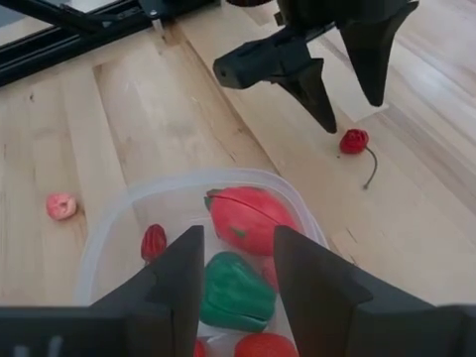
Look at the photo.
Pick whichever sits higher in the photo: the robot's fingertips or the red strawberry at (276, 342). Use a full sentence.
The robot's fingertips are higher in the photo.
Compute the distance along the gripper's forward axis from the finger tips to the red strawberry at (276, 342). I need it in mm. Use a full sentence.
Ignoring sideways offset, the red strawberry at (276, 342) is ahead of the fingertips along the approach axis by 51mm.
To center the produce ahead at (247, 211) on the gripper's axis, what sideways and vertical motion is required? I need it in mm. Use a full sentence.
To line the gripper up with the produce ahead at (247, 211) in its own frame, it should move 13mm to the right and 43mm down.
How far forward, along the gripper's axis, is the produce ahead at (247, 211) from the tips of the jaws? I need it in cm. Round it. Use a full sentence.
In the gripper's forward direction, the gap from the tips to the produce ahead at (247, 211) measures 11cm.
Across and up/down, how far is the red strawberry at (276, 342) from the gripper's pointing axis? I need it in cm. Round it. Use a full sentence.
The alignment correction needed for the red strawberry at (276, 342) in the gripper's own frame is 3cm to the right and 10cm down.
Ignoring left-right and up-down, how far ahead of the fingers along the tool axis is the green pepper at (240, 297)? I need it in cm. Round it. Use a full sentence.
Only counting the approach direction, the green pepper at (240, 297) is forward of the fingertip plane by 6cm.
